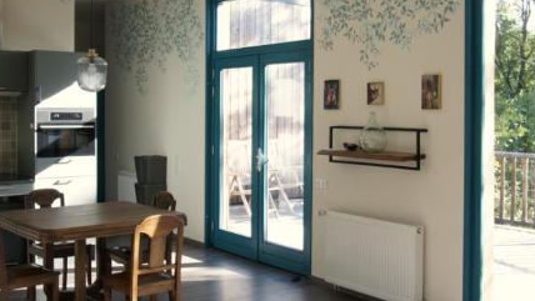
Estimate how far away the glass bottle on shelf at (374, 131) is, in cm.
517.6
